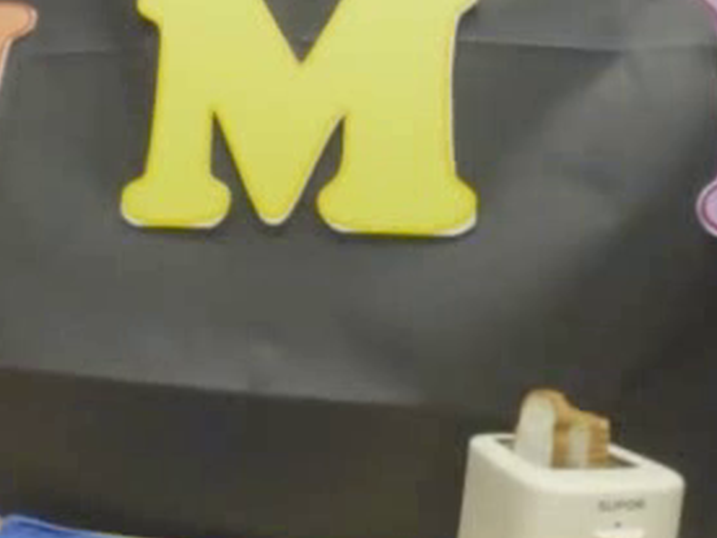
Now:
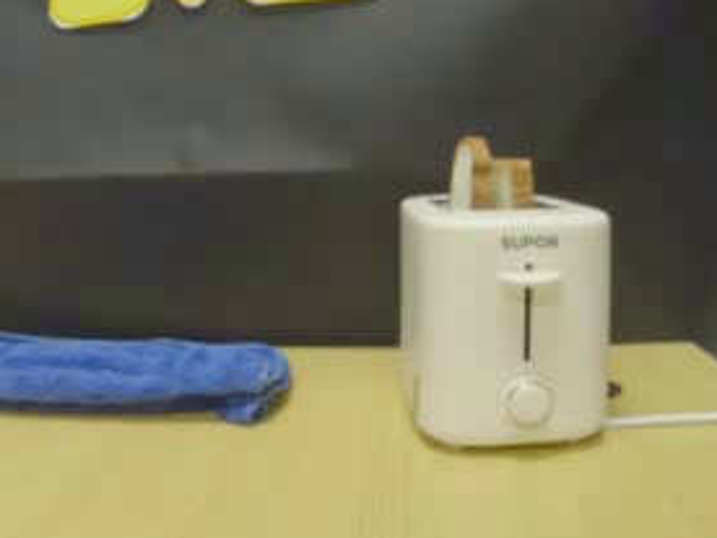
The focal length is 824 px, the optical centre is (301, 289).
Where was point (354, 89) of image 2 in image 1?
[426, 326]
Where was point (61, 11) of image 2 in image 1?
[134, 207]
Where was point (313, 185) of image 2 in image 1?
[377, 414]
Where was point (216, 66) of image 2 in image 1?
[291, 286]
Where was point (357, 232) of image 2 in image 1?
[415, 454]
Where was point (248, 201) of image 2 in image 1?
[312, 417]
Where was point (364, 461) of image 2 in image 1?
out of view
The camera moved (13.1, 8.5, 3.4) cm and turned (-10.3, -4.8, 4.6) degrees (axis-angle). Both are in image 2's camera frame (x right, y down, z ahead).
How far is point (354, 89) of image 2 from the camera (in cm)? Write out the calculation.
Match in image 1: (426, 326)
Lens distortion: too large to triangulate
Depth ~ 71.0 cm
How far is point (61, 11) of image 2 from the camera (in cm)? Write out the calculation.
Match in image 1: (134, 207)
Lens distortion: too large to triangulate
Depth ~ 78.7 cm
